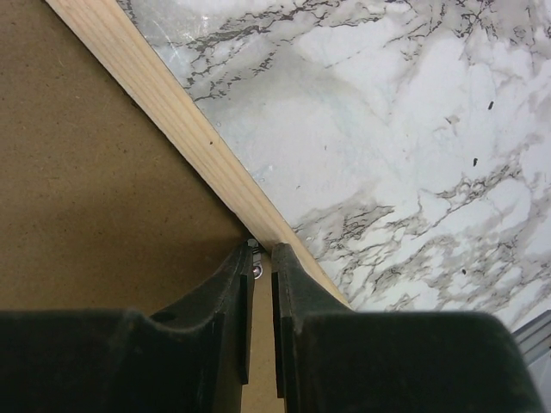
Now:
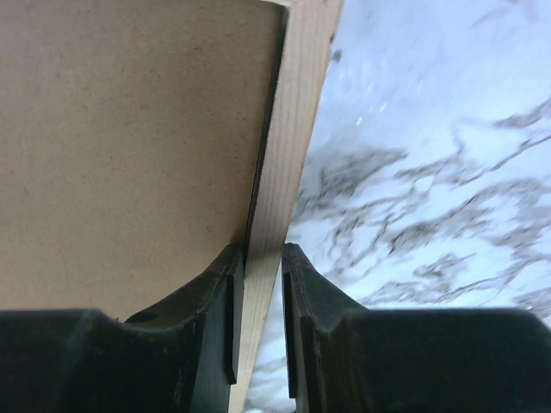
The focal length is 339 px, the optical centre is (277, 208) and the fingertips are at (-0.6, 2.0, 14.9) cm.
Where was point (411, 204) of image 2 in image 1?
[390, 249]
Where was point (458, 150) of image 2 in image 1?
[419, 210]
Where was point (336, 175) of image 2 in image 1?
[353, 221]
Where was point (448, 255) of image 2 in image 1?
[404, 295]
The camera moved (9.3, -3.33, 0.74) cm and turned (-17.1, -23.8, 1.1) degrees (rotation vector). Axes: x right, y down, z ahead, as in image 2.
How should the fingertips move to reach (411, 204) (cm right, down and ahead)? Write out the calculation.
Match in image 1: (390, 249)
Lens distortion: small
Corrected for the turn = (390, 249) rotated by (17.1, 23.8, -1.1) degrees = (588, 138)
Shift in x = 588 - 411 = 177 px
Pixels from centre = 588 - 277 = 311 px
Depth = (focal length * move right - pixels from centre * move ahead) / shift = (339 * 9.3 - 311 * 0.74) / 177 = (3152.7 - 230.14) / 177 = 2922.56 / 177 = 16.5 cm
Right of the camera = (x - centre x) * depth / focal length = (411 - 277) * 16.5 / 339 = 6.5 cm
Down from the camera = (y - centre y) * depth / focal length = (204 - 208) * 16.5 / 339 = -0.2 cm
Offset = (right, down, depth) - fingertips = (6.5, -0.2, 16.5) - (-0.6, 2.0, 14.9) = (7.1, -2.2, 1.6) cm
Between the fingers? no
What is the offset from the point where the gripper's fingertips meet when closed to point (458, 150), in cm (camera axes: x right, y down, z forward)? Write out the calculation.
Match in image 1: (419, 210)
Lens distortion: small
Corrected for the turn = (419, 210) rotated by (17.1, 23.8, -1.1) degrees = (651, 80)
Shift in x = 651 - 458 = 193 px
Pixels from centre = 651 - 277 = 374 px
Depth = (focal length * move right - pixels from centre * move ahead) / shift = (339 * 9.3 - 374 * 0.74) / 193 = (3152.7 - 276.76) / 193 = 2875.94 / 193 = 14.9 cm
Right of the camera = (x - centre x) * depth / focal length = (458 - 277) * 14.9 / 339 = 8.0 cm
Down from the camera = (y - centre y) * depth / focal length = (150 - 208) * 14.9 / 339 = -2.5 cm
Offset = (right, down, depth) - fingertips = (8.0, -2.5, 14.9) - (-0.6, 2.0, 14.9) = (8.6, -4.5, 0.0) cm
Between the fingers? no
